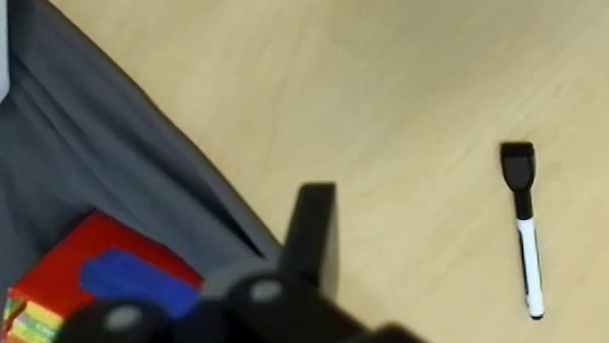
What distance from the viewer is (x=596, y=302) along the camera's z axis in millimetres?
474

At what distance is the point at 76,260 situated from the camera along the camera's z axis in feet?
1.775

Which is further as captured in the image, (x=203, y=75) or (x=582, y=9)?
(x=203, y=75)

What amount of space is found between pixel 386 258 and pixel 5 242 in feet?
0.967

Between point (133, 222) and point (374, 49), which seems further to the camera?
point (133, 222)

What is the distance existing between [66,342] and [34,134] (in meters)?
0.465

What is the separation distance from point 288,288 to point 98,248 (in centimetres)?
45.4

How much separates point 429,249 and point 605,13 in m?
0.189

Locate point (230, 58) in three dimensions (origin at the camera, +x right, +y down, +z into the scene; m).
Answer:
(-0.044, -0.068, 0.483)

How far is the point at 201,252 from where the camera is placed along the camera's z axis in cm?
53.4

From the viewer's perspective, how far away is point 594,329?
0.485m

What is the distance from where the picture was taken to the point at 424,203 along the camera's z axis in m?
0.485

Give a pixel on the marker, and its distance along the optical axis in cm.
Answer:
(527, 241), 46.3 cm

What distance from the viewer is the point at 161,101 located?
52.0 centimetres

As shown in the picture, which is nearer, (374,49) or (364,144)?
(374,49)

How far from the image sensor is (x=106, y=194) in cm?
54.8

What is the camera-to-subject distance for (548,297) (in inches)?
19.16

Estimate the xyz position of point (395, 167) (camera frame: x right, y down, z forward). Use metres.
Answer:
(0.055, -0.003, 0.479)
